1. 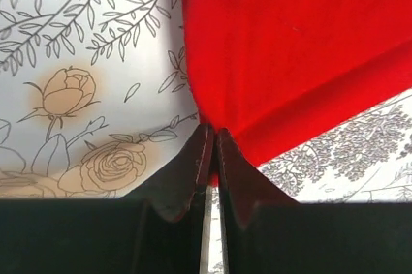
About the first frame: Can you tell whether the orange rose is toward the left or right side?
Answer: left
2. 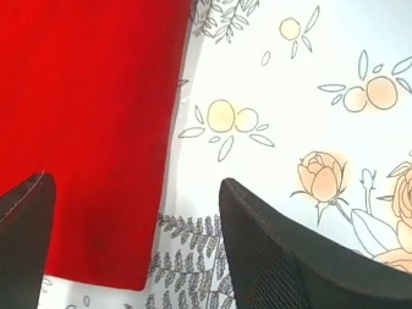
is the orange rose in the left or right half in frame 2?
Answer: right
